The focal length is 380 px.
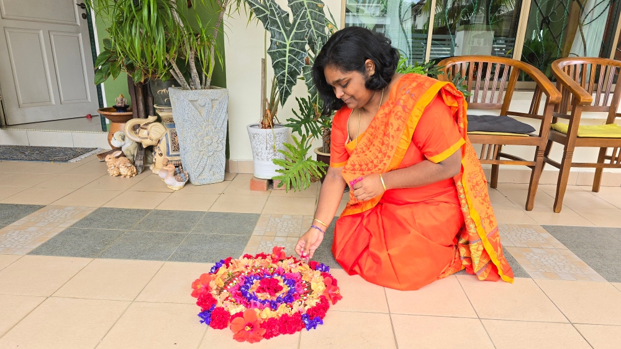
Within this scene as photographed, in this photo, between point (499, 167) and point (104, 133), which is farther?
point (104, 133)

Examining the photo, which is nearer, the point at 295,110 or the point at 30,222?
the point at 30,222

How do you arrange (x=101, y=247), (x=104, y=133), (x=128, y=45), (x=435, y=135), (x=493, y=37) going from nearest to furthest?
(x=435, y=135) → (x=101, y=247) → (x=128, y=45) → (x=493, y=37) → (x=104, y=133)

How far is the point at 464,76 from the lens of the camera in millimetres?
2375

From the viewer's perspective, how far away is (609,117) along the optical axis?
2.44 metres

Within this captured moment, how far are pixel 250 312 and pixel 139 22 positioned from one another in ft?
5.60

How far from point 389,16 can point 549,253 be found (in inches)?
71.2

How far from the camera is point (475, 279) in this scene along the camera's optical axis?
1.52 m

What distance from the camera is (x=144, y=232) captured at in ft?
6.14

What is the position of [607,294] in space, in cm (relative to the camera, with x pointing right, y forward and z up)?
(111, 143, -45)

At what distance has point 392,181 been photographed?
1.31 meters

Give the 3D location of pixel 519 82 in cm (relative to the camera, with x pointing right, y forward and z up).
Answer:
(149, 273, 65)

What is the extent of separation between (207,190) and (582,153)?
2683 millimetres

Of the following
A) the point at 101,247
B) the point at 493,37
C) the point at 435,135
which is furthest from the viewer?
the point at 493,37

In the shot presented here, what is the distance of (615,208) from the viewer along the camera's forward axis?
7.68 ft

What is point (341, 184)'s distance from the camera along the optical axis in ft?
4.76

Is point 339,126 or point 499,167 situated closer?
point 339,126

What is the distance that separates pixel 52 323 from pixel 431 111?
55.1 inches

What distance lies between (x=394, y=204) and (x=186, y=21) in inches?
65.0

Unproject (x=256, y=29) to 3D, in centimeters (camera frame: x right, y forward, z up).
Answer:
(-37, 261, 99)

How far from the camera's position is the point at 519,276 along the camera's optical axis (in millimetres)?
1550

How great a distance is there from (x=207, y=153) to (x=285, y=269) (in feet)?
4.54

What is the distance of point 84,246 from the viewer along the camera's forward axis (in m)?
1.72
